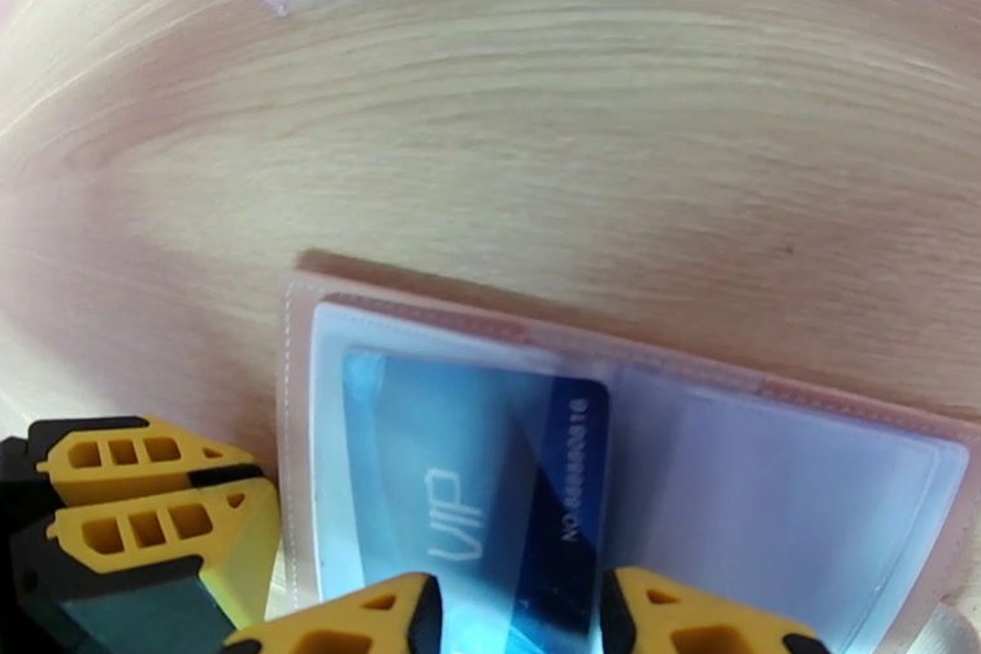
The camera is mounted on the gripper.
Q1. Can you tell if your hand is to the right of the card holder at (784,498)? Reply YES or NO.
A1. NO

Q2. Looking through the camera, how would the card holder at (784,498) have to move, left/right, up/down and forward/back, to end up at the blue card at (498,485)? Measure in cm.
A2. Left 5.3cm, then up 0.3cm, then forward 1.0cm

